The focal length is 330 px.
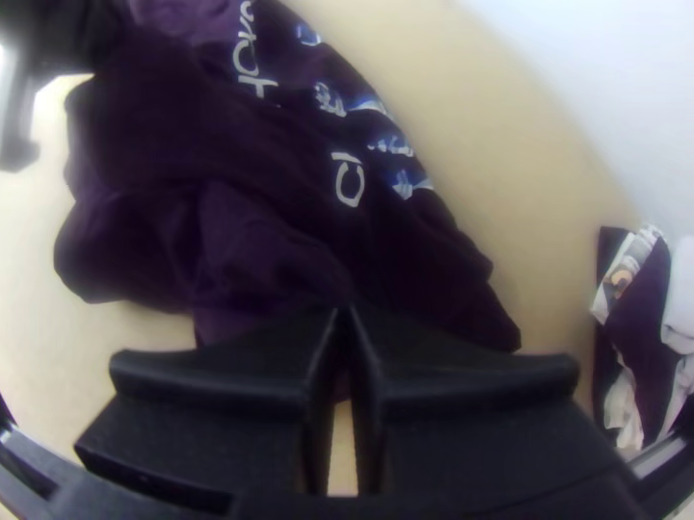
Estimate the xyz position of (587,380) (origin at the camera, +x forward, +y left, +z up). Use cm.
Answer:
(30.3, -28.7, -15.7)

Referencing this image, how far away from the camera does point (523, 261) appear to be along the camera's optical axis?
0.294 m

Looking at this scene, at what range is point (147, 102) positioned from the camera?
0.125m

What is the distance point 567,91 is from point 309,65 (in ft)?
1.560

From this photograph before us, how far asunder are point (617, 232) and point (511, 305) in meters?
0.223

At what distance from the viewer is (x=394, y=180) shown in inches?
8.32

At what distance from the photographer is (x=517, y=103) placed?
334mm

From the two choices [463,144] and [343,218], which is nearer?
[343,218]

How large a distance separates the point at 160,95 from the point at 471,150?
10.81 inches

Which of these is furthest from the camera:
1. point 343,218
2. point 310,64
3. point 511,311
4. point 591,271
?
point 591,271

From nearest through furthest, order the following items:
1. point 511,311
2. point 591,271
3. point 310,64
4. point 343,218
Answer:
point 343,218 → point 310,64 → point 511,311 → point 591,271

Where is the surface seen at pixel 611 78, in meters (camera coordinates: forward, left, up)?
(0.334, -0.420, 0.268)

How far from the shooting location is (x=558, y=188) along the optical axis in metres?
0.329

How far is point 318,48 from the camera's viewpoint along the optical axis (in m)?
0.212

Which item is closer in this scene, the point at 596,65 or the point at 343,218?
the point at 343,218

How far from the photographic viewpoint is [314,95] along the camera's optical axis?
0.183 meters

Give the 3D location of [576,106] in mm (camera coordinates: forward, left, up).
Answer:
(421, -399, 250)

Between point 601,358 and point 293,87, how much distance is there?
17.26 inches

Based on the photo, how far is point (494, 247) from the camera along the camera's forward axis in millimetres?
286

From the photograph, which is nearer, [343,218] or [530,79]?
[343,218]

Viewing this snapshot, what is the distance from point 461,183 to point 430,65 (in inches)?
5.51

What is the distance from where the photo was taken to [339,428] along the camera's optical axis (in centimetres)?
22.1

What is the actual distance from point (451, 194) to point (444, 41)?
0.203m
